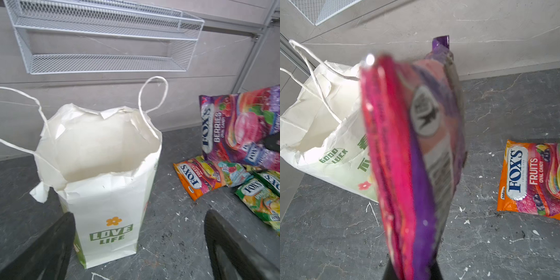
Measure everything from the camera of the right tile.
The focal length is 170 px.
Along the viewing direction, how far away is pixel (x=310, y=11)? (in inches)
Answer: 14.5 inches
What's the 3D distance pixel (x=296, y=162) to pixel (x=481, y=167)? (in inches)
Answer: 13.3 inches
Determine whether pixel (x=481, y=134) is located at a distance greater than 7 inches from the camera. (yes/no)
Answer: Yes
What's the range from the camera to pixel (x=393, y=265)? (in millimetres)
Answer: 63 millimetres
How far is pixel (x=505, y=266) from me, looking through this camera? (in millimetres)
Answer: 290 millimetres
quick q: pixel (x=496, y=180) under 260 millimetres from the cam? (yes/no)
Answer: No
